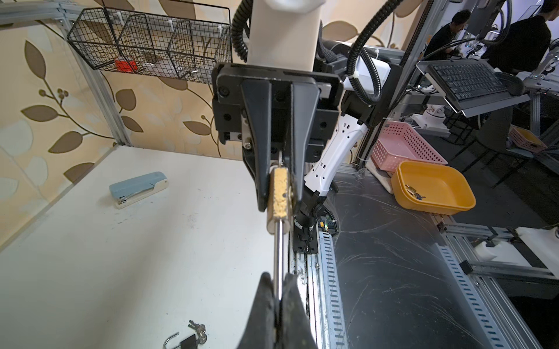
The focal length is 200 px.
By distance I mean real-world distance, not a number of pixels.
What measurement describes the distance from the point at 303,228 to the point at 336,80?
480 mm

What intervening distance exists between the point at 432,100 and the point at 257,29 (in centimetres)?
76.7

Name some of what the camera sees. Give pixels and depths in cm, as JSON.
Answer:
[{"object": "brass padlock", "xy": [280, 194], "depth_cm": 9.7}, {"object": "table", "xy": [121, 256], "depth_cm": 49.1}]

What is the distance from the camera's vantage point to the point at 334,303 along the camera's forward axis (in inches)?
18.17

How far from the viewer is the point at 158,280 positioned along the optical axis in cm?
46.2

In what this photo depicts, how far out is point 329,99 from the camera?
0.521 feet

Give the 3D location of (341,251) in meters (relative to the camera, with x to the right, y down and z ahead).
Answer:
(0.180, 0.206, 0.558)

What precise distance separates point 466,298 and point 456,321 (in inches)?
3.13

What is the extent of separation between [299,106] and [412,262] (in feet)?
2.069

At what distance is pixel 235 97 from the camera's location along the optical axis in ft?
0.459

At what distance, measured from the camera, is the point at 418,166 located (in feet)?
2.390

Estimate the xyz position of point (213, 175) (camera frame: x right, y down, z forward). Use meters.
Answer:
(-0.241, 0.003, 0.721)

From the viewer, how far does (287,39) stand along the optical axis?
0.426 feet

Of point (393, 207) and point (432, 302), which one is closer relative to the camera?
point (432, 302)

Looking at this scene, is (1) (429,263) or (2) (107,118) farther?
(2) (107,118)

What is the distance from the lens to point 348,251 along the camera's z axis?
0.560 meters

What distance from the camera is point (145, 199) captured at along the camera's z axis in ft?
2.034
